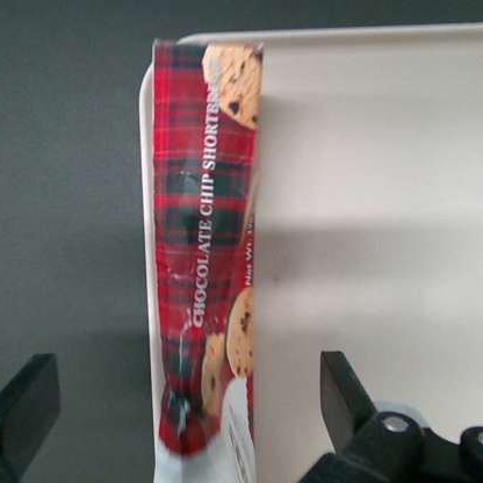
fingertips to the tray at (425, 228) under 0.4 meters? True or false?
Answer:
True
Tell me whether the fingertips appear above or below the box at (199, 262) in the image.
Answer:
Below
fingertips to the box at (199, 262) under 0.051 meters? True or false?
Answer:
True
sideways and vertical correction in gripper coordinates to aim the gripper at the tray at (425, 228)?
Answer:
0.126 meters right, 0.028 meters up
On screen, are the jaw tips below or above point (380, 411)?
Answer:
Above
